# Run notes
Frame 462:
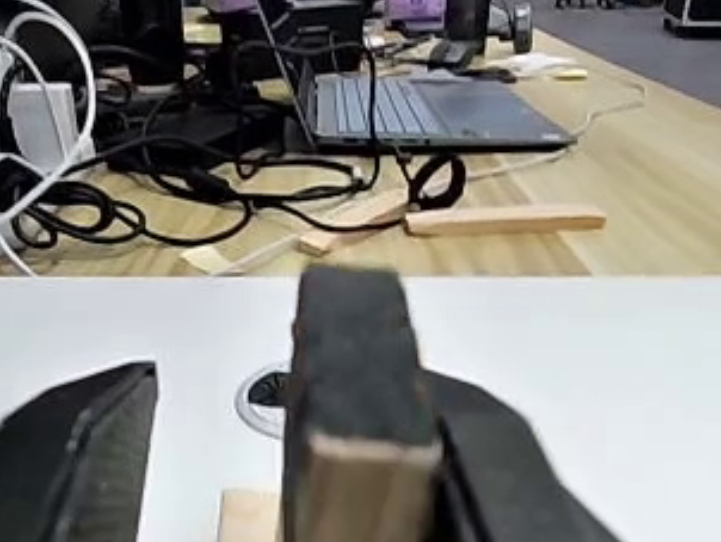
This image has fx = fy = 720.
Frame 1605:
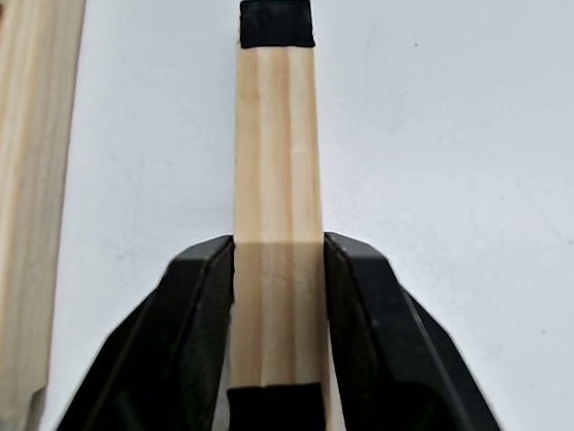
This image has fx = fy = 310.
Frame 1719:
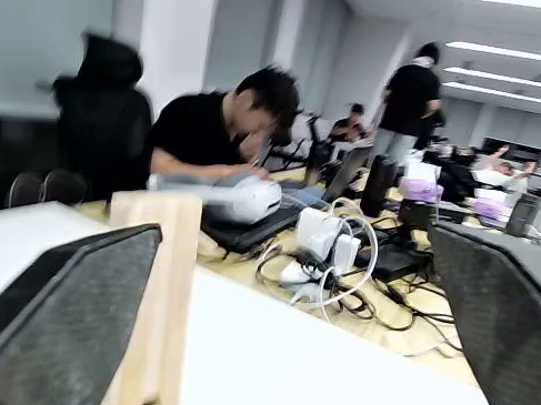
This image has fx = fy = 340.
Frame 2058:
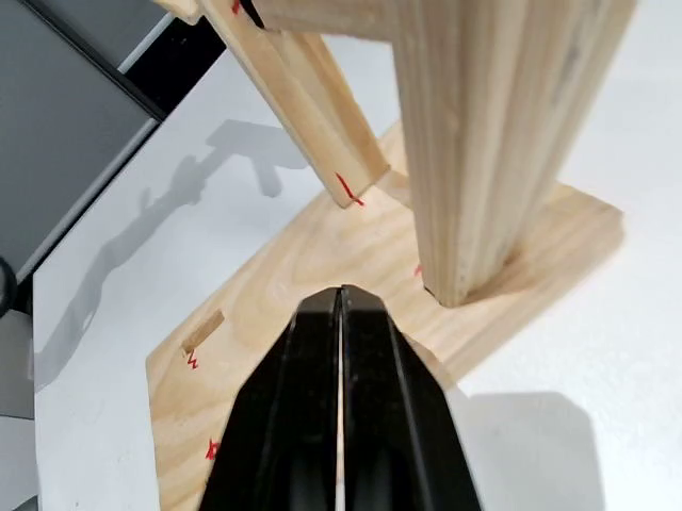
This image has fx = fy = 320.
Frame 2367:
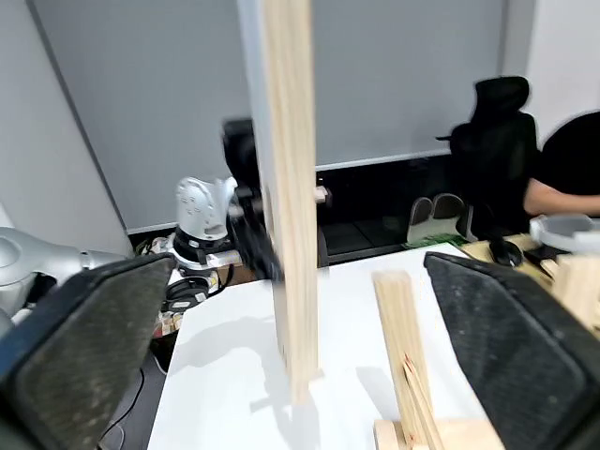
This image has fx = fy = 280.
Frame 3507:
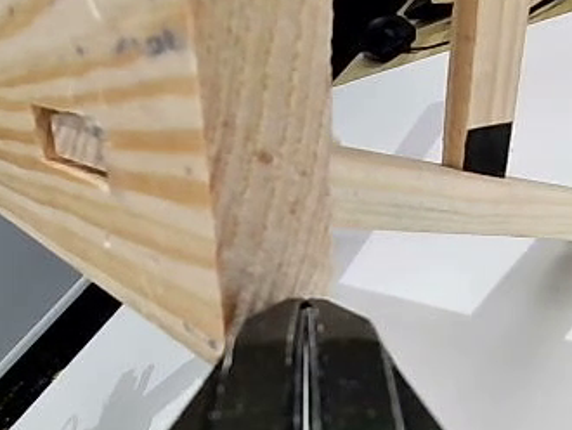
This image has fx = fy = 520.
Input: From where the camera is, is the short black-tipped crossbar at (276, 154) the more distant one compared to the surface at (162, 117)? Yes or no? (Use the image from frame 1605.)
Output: no
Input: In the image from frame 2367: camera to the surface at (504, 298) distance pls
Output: about 6.4cm
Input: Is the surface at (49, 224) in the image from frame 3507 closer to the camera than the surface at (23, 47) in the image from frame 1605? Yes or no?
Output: no
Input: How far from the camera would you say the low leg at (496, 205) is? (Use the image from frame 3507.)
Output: about 17.4cm
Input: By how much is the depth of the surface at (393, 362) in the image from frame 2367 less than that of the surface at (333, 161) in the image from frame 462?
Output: 37.0cm
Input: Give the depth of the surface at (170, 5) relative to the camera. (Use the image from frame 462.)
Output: about 103.1cm
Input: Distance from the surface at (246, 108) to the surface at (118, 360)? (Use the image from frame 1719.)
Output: about 109.3cm
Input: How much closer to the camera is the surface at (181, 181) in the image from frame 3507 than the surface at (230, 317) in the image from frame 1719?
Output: 36.2cm
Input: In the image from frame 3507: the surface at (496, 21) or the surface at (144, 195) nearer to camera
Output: the surface at (144, 195)
